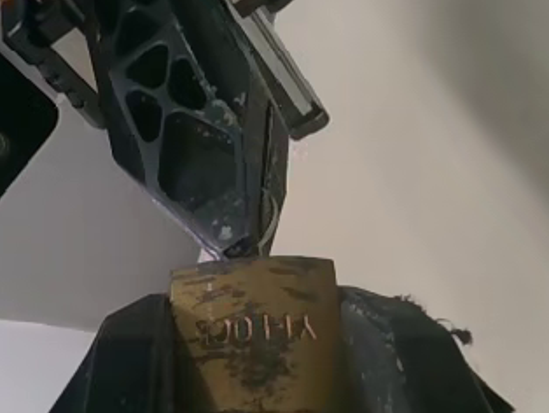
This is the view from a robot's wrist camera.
### The surface at (369, 349) closer than the surface at (172, 153)? (Y/N)
Y

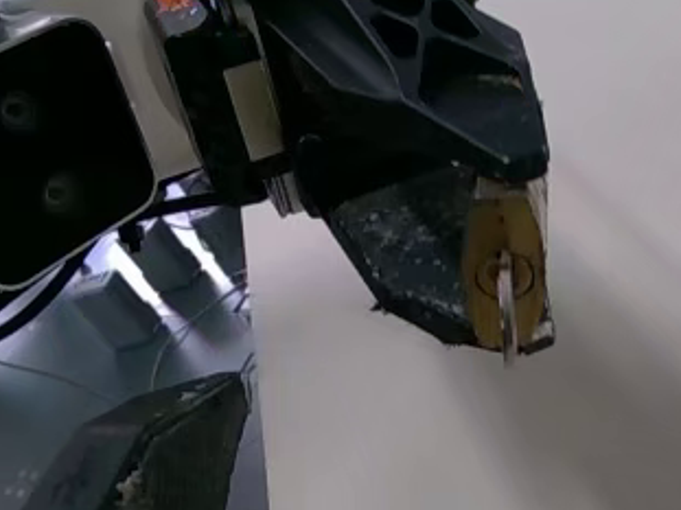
### The padlock located at (500, 265) closer than the surface at (169, 143)? (Y/N)
Y

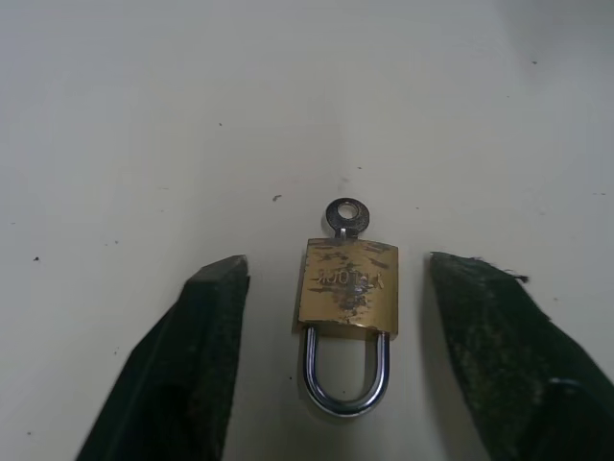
### The key located at (346, 217) closer than the surface at (405, 426)? (Y/N)
N

